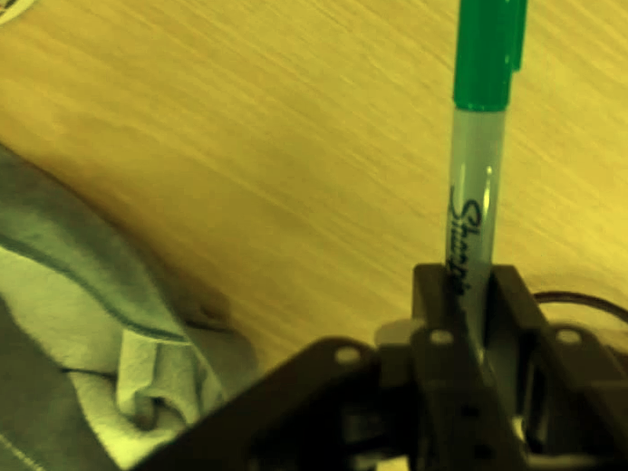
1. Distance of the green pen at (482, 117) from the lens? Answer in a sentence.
The camera sees the green pen at (482, 117) at a depth of 14.6cm.
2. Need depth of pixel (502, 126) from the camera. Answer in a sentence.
The z-distance from the camera to pixel (502, 126) is 15.0cm.
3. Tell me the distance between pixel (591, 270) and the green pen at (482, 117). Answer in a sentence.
In the real scene, pixel (591, 270) and the green pen at (482, 117) are separated by 23.8cm, point to point.
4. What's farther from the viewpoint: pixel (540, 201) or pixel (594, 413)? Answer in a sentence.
Of the pair pixel (540, 201) and pixel (594, 413), the one farther out is pixel (540, 201).
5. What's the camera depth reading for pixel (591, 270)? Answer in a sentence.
The estimated depth of pixel (591, 270) from the camera is 35.2cm.
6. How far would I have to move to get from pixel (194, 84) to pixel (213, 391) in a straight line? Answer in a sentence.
In the real scene, pixel (194, 84) and pixel (213, 391) are separated by 16.0cm, point to point.
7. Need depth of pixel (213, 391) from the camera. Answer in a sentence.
Looking through the camera, pixel (213, 391) is about 35.8cm away.
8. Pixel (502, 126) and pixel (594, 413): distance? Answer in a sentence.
The actual distance between pixel (502, 126) and pixel (594, 413) is close to 7.4cm.
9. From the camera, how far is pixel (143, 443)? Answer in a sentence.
Pixel (143, 443) sits 35.5cm from the camera.
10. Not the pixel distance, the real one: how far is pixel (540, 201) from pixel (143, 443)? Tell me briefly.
Straight-line distance, pixel (540, 201) to pixel (143, 443): 24.3cm.
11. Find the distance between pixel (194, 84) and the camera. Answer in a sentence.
The picture puts pixel (194, 84) at a depth of 31.7cm.
